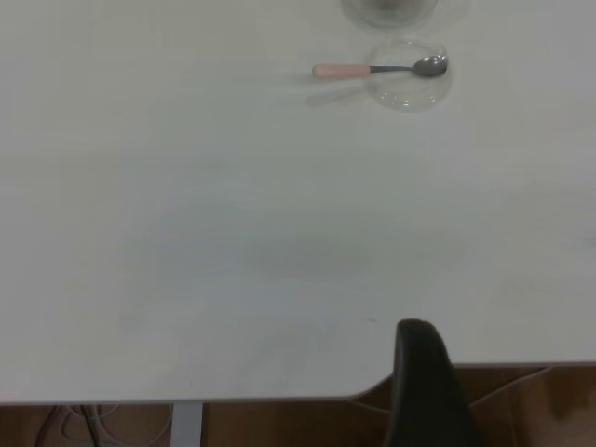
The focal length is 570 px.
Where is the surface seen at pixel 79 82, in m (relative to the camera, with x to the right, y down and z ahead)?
(-0.223, -0.147, 0.570)

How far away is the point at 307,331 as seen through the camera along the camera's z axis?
18.38 inches

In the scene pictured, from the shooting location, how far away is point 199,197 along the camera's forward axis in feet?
1.698

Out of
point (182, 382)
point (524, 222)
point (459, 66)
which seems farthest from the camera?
point (459, 66)

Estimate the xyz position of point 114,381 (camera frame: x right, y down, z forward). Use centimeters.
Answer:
(-14.9, 11.9, 45.2)

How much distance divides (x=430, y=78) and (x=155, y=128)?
273mm

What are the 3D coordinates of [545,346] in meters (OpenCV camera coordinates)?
(0.193, 0.094, 0.461)

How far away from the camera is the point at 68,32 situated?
597 millimetres

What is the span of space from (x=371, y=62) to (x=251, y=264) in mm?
245

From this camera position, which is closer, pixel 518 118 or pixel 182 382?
pixel 182 382

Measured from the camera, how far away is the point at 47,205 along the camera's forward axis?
1.690 feet

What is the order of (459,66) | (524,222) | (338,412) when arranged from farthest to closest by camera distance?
(338,412) > (459,66) > (524,222)

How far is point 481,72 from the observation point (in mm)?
573

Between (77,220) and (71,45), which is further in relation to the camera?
(71,45)

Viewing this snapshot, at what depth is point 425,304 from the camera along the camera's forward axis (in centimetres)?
47.5

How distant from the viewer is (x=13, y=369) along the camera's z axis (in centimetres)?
45.6

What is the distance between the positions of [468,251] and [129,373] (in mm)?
298

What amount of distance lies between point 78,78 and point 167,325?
275 mm

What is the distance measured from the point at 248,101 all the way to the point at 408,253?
21.7 cm

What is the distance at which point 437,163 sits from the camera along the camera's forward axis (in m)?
0.531

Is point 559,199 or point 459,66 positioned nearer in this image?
point 559,199

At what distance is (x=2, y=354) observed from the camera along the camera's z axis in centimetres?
46.0

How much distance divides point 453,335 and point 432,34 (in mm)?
315
